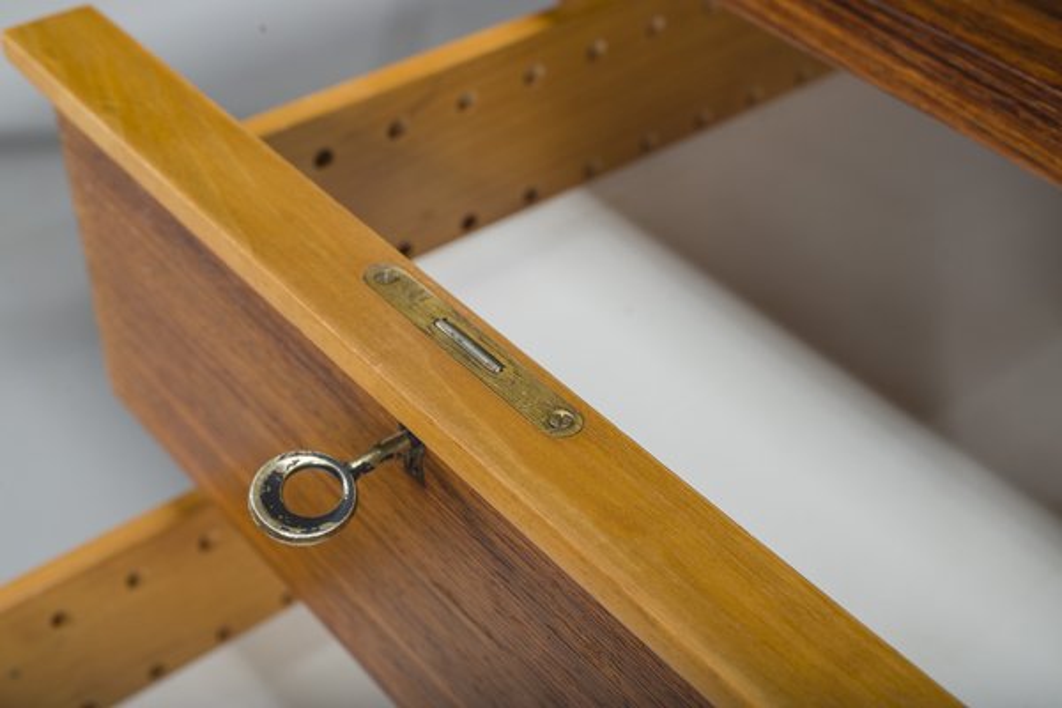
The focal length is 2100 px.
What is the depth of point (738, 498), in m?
0.59
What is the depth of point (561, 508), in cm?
44.2
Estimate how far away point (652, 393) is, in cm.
62.3
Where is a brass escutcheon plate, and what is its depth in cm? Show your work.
Location: (475, 351)
Edges: (370, 266), (576, 432)
Span in the image = √((576 − 370)² + (432 − 266)²) = 265 px
Actual span ≈ 6.0 cm
Depth = focal length × actual span ÷ span in the image = 2100 × 6.0 ÷ 265 = 47.5 cm
